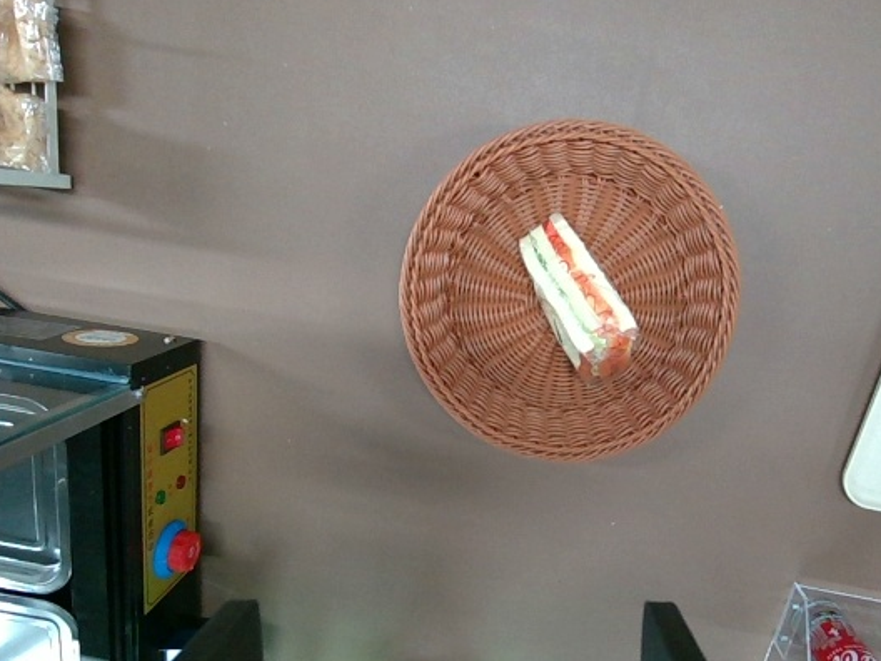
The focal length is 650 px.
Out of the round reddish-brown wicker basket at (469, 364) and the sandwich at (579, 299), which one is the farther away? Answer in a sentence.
Checking the round reddish-brown wicker basket at (469, 364) against the sandwich at (579, 299), the farther from the camera turns out to be the round reddish-brown wicker basket.

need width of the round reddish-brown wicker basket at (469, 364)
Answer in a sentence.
The real width of the round reddish-brown wicker basket at (469, 364) is roughly 29.3 centimeters.

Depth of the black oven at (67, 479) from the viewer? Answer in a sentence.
In this image, the depth of the black oven at (67, 479) is roughly 55.9 centimeters.

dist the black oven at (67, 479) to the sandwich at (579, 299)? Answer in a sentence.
The black oven at (67, 479) and the sandwich at (579, 299) are 46.6 centimeters apart.

